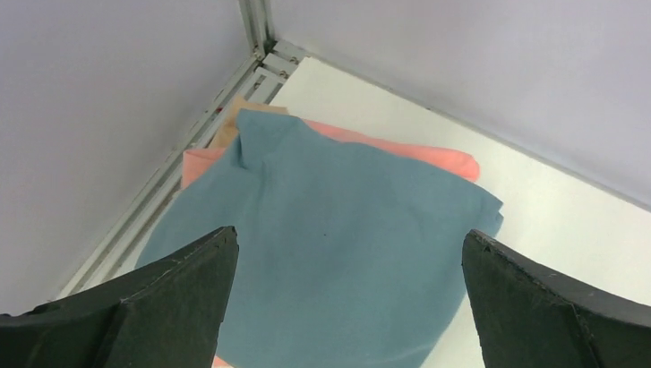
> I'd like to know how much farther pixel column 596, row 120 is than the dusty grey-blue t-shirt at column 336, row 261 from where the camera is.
Around 7.4 centimetres, I think.
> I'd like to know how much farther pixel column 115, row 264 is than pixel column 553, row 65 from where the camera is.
Around 7.1 centimetres, I think.
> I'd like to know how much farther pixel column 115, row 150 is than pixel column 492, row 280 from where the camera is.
Around 33.3 centimetres, I think.
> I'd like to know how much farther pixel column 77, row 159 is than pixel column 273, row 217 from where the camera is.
Around 5.5 centimetres, I think.
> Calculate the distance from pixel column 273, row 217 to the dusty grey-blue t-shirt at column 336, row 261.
6.8 centimetres
